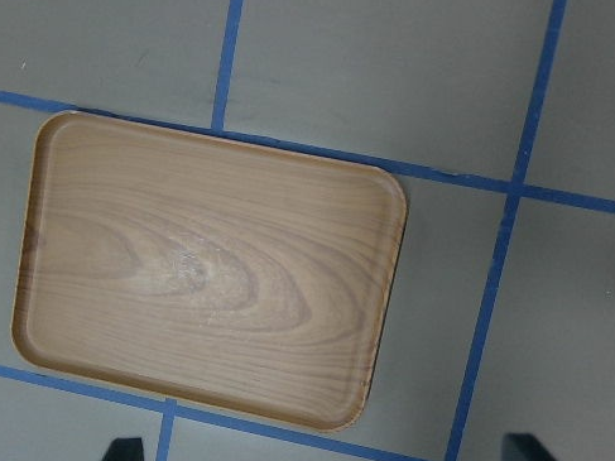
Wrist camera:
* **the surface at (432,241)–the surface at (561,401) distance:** 0.168 m
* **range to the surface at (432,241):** 0.478 m
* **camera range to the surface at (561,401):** 0.487 m
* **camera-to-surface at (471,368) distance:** 0.487 m
